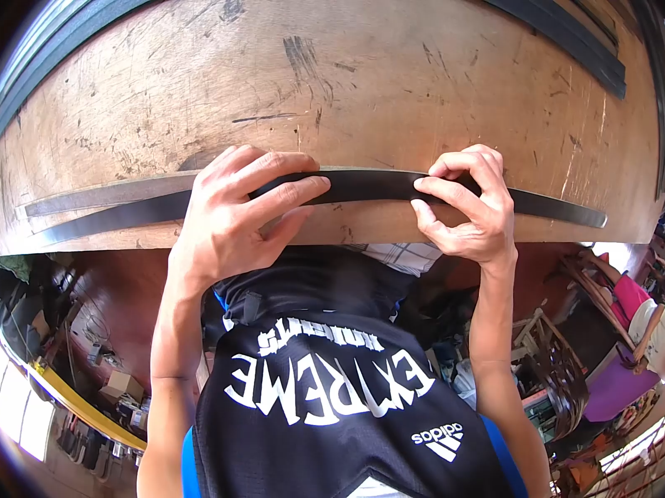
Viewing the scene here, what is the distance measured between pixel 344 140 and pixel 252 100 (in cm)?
9.2

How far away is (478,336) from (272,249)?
1.055ft

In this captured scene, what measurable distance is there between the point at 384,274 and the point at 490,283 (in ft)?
0.659

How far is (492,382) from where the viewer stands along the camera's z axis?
271 mm

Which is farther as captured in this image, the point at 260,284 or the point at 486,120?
the point at 260,284

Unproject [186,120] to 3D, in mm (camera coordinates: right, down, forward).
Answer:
(-140, -120, 190)

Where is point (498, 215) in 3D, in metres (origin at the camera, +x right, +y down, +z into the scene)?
(0.139, -0.029, 0.182)

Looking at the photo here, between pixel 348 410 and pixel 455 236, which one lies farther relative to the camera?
pixel 455 236

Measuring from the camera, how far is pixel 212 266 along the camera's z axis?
0.189m

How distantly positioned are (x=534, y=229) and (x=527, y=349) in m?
2.229

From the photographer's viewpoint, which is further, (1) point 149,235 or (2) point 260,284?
(2) point 260,284

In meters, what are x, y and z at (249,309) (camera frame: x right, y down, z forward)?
(-0.123, 0.088, 0.355)

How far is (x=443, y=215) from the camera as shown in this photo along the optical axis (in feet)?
0.839

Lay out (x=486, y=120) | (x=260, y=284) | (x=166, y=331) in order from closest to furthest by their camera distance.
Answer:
(x=486, y=120)
(x=166, y=331)
(x=260, y=284)

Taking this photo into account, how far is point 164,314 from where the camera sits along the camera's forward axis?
0.231 m

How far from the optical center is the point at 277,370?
27.6 centimetres

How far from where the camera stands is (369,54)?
6.68 inches

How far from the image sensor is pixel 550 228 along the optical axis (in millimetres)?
274

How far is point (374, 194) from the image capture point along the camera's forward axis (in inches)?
9.60

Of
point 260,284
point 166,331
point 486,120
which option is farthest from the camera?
point 260,284

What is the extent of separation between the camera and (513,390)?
251mm

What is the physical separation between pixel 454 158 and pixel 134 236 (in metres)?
0.371

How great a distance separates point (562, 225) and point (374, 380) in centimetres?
36.1
